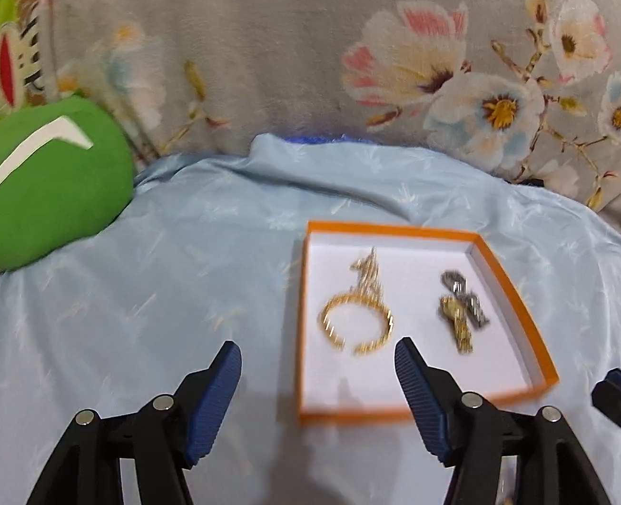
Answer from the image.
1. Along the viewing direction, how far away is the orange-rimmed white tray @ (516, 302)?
approx. 229 mm
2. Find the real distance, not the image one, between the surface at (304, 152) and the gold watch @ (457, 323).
approx. 302 mm
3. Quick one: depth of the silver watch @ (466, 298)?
approx. 256 mm
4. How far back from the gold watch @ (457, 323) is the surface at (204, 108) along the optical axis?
approx. 166 mm
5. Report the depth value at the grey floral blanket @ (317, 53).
approx. 338 mm
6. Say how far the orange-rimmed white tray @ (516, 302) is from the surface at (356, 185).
approx. 241 mm
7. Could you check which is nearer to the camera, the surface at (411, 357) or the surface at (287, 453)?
the surface at (411, 357)
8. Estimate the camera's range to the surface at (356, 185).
approx. 373 mm
